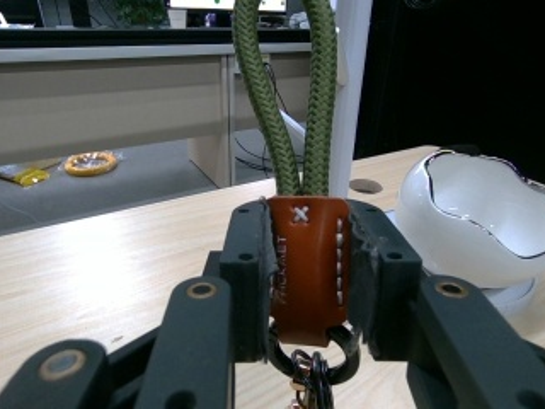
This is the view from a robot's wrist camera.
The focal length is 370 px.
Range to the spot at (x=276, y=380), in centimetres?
25.4 cm.
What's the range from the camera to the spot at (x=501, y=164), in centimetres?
35.2 cm.
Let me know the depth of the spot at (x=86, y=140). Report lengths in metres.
1.495 m.
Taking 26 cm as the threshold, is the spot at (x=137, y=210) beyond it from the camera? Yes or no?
Yes.
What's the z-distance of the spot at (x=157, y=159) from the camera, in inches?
92.2 in.
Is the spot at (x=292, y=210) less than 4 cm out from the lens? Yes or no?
No.
